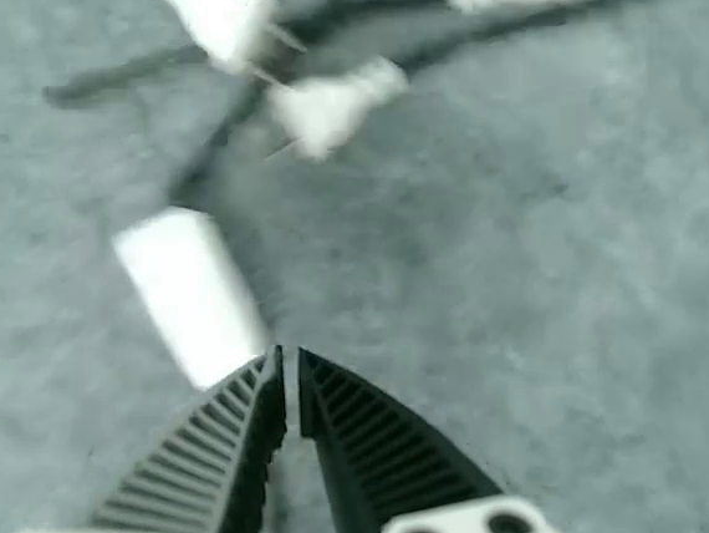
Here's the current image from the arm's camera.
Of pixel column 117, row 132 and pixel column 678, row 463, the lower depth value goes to pixel column 117, row 132.
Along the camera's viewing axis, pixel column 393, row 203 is 156 mm out.
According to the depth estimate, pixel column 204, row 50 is 144 mm from the camera.
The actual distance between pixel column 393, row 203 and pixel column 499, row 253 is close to 33 mm.
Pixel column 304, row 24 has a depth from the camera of 144 mm.
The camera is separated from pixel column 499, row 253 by 161 mm.
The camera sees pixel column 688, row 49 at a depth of 150 mm.
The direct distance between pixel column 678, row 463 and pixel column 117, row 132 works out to 191 mm.
